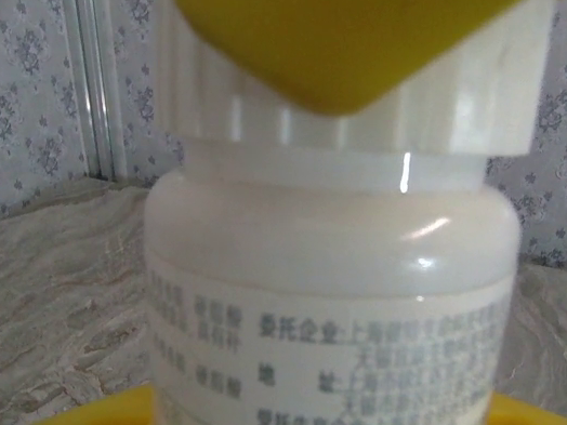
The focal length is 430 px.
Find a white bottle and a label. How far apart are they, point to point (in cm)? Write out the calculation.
White bottle: pixel (331, 256), depth ≈ 4.3 cm
Label: pixel (294, 394), depth ≈ 4.6 cm
Offset in the image plane ≈ 1.5 cm
Depth offset = 4.6 − 4.3 = 0.3 cm
Total distance = √(offset in the image plane² + depth offset²) = √(1.5² + 0.3²) = 1.5 cm
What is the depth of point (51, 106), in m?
0.55
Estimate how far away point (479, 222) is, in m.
0.05
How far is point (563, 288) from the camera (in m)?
0.46
